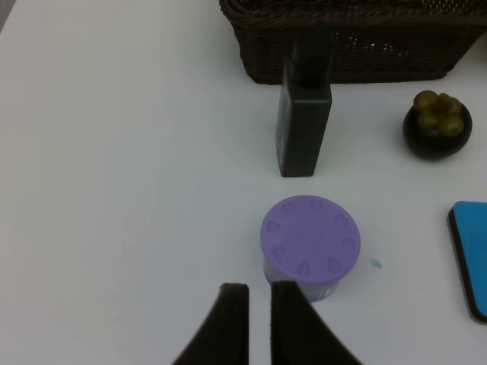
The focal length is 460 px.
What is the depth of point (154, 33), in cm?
59.2
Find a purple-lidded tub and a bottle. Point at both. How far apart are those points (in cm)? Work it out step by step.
Purple-lidded tub: at (310, 237), depth ~ 36.8 cm
Bottle: at (305, 106), depth ~ 38.2 cm
Gap in the image plane ~ 10.7 cm
Depth gap = 38.2 - 36.8 = 1.4 cm
Straight-line distance = sqrt(gap in the image plane**2 + depth gap**2) = sqrt(10.7**2 + 1.4**2) = 10.8 cm
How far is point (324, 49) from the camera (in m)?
0.362
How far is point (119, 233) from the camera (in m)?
0.432
